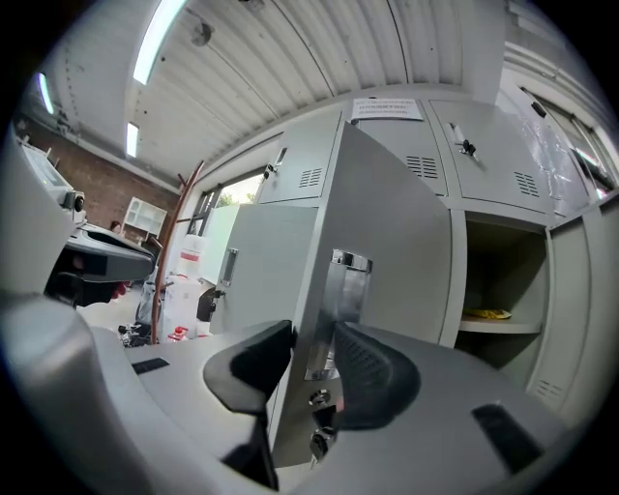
Assess if the surface at [237, 196] is at a larger distance from the camera than the chrome handle at [345, 290].
[a] No
[b] Yes
b

Could you estimate how far the surface at [308, 173] is from the camera?
[a] 0.42 meters
[b] 0.60 meters
[c] 0.30 meters
[d] 0.21 meters
a

distance from camera to the surface at [273, 146]?
[a] 3.27 meters
[b] 1.63 meters
b

